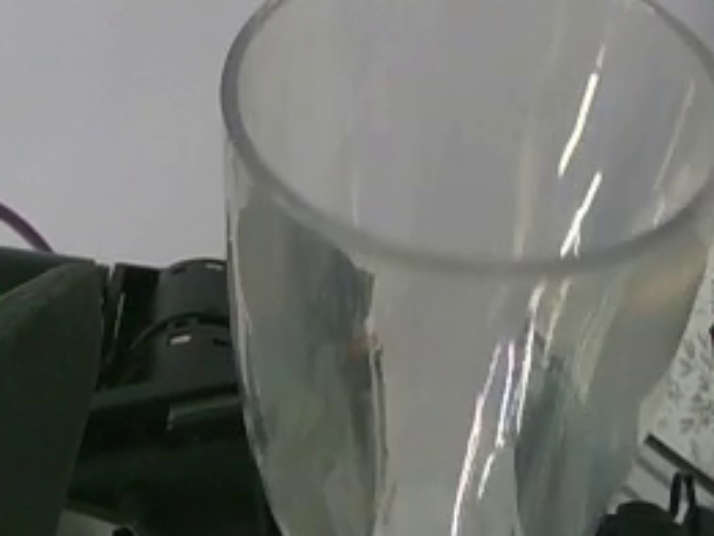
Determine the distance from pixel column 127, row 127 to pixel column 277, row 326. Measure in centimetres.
79.7 centimetres
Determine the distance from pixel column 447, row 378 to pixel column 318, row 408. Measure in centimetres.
1.8 centimetres
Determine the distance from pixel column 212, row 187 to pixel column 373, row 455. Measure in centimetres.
80.6 centimetres
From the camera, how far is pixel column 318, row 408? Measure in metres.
0.130 metres
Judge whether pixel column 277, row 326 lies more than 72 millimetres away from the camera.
yes
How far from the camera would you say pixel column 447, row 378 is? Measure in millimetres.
120 millimetres
